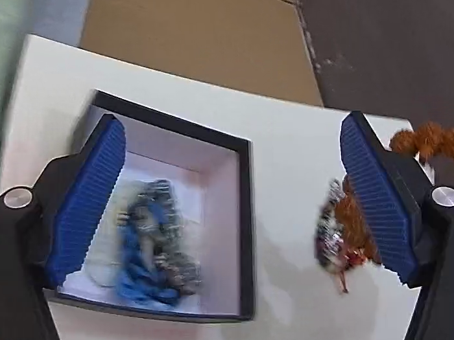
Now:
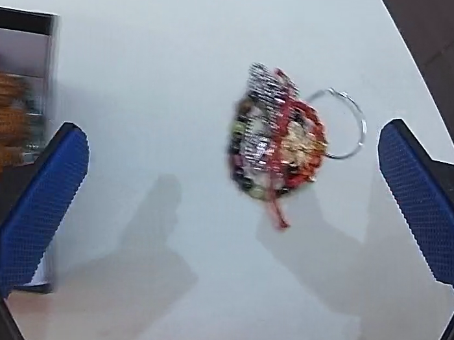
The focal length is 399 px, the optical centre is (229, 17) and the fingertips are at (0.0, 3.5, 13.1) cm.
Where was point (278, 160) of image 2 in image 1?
[345, 247]
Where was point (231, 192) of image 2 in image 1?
[315, 266]
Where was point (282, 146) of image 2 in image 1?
[351, 238]
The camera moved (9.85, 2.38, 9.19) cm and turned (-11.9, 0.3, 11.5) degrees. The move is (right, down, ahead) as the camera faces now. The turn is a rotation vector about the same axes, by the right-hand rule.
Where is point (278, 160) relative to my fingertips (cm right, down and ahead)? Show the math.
Match in image 1: (345, 247)
Lens distortion: too large to triangulate
Estimated depth ≈ 22.3 cm
Right of the camera ≈ 2.9 cm
Down from the camera ≈ 8.4 cm
Offset = (right, down, depth) − fingertips = (2.9, 8.4, 22.3) − (0.0, 3.5, 13.1) = (2.9, 4.9, 9.2) cm
Would the fingertips close on that exact spot? no
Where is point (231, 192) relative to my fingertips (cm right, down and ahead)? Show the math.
Match in image 1: (315, 266)
Lens distortion: too large to triangulate
Estimated depth ≈ 21.0 cm
Right of the camera ≈ 0.1 cm
Down from the camera ≈ 9.8 cm
Offset = (right, down, depth) − fingertips = (0.1, 9.8, 21.0) − (0.0, 3.5, 13.1) = (0.1, 6.3, 7.9) cm
Would the fingertips close on that exact spot? no
